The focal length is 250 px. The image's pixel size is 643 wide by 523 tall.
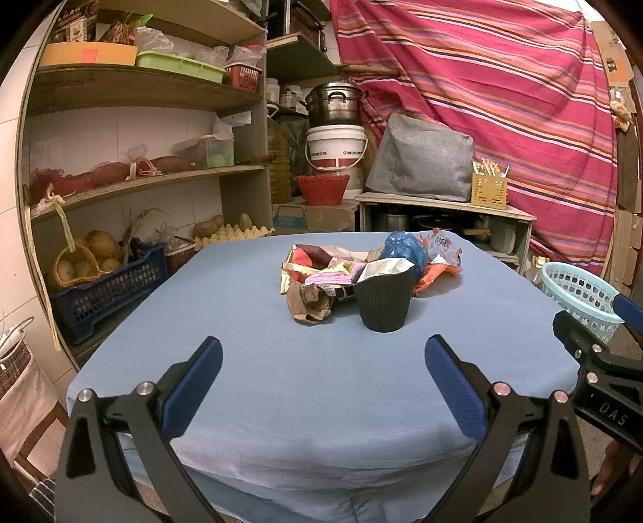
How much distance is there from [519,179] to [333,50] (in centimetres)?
127.1

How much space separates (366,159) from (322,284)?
1061 mm

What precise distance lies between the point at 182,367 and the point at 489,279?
47.0 cm

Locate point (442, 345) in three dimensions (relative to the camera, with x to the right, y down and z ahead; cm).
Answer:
(5.1, 3.5, 9.3)

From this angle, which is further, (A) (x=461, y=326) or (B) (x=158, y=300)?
(B) (x=158, y=300)

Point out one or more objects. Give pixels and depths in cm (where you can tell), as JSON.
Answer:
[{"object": "black paper cup", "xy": [384, 300], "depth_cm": 26.6}, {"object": "brown crumpled paper", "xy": [307, 306], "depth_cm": 29.7}, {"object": "low shelf", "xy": [442, 200]}, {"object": "blue plastic bag", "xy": [404, 248], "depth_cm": 33.0}, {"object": "blue cloth", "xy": [321, 381], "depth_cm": 21.8}, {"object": "light-blue basket", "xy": [582, 295]}]

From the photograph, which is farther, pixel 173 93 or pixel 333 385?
pixel 173 93

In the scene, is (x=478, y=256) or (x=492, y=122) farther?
(x=492, y=122)

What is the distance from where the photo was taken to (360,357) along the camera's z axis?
0.247 meters

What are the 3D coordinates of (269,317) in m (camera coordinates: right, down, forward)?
(-0.070, 0.071, 0.325)

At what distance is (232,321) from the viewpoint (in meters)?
0.316

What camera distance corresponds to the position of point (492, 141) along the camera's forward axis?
36.55 inches

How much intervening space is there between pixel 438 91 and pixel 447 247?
1.077 metres

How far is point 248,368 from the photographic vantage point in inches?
9.27

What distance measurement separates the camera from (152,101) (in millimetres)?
538

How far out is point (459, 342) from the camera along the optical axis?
9.75 inches

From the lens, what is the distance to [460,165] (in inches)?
33.17

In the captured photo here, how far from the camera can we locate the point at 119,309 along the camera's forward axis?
42.7 cm
